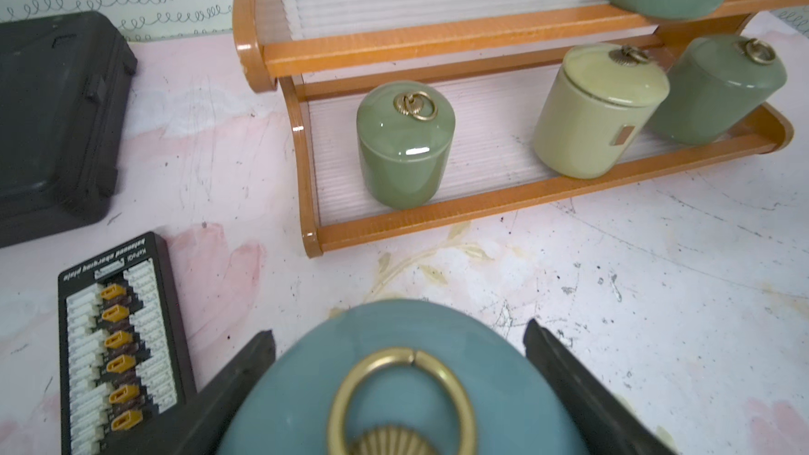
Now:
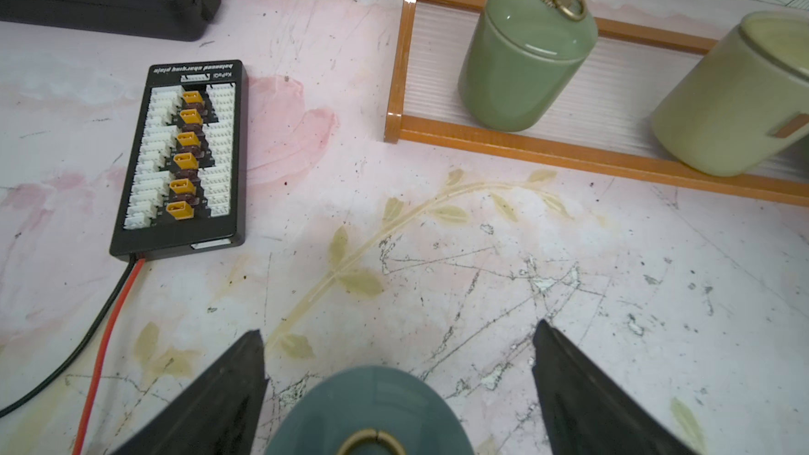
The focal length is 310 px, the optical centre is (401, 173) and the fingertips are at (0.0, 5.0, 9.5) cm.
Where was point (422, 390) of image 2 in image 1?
out of view
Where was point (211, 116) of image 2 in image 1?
[136, 302]
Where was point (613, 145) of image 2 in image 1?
[510, 176]
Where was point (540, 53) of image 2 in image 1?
[413, 155]
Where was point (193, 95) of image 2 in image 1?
[112, 290]
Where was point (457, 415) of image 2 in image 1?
out of view
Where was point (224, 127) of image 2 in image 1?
[151, 310]
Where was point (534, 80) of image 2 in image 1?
[419, 166]
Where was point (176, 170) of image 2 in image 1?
[114, 379]
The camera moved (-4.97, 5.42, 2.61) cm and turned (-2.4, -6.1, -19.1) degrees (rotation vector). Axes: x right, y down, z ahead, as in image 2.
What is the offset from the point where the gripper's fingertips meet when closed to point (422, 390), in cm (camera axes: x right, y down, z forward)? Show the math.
Match in image 1: out of view, so can't triangulate
Estimated depth ≈ 10.8 cm
Right of the camera ≈ 0.7 cm
Down from the camera ≈ 7.1 cm
From the fingertips = (right, down, depth) - fingertips = (0.7, 7.1, 10.8) - (0.0, 5.0, 9.5) = (0.7, 2.1, 1.3) cm
Between the fingers? no
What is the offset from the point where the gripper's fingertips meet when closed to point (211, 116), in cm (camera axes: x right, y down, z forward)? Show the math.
Match in image 1: (136, 302)
Lens distortion: small, but non-square pixels can throw off triangulation
Estimated depth ≈ 22.7 cm
Right of the camera ≈ -13.9 cm
Down from the camera ≈ -3.9 cm
From the fingertips = (right, down, depth) - fingertips = (-13.9, -3.9, 22.7) - (0.0, 5.0, 9.5) = (-13.9, -8.9, 13.2) cm
Between the fingers? no
